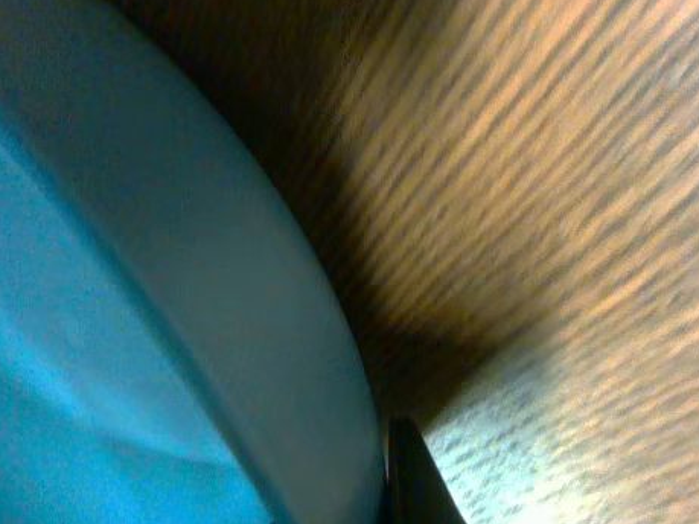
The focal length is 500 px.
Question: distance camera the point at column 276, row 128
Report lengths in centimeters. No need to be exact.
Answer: 8 centimeters

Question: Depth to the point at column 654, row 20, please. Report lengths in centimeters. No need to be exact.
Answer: 5 centimeters

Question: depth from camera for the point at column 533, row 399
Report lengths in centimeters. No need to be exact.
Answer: 8 centimeters

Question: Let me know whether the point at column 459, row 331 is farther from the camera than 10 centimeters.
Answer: no

